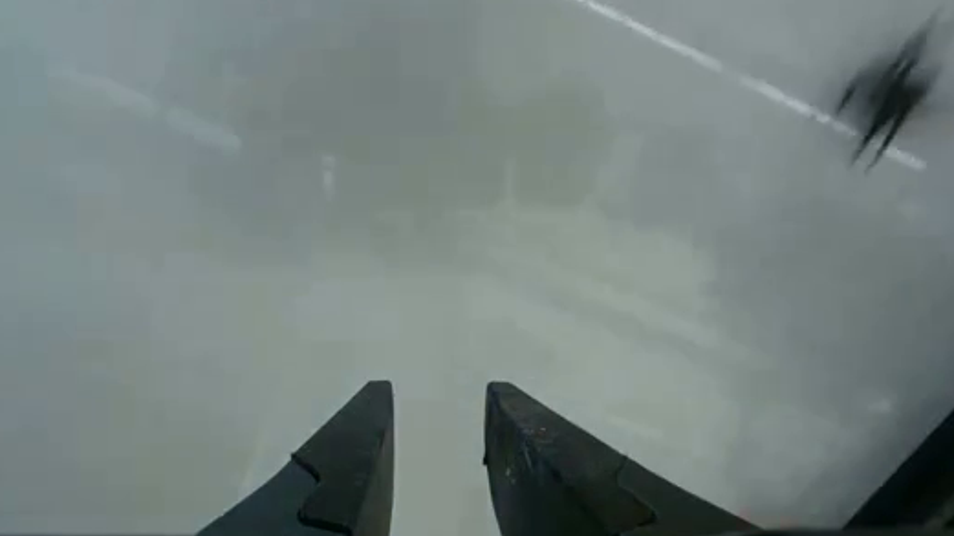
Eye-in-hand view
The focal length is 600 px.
The side of the gripper that the blurred black spider at (888,85) is on is the right.
For the jaws to point directly at the blurred black spider at (888,85), the camera frame direction is up.
Ignoring sideways offset, the blurred black spider at (888,85) is ahead of the fingertips along the gripper's pointing direction by 74 millimetres.
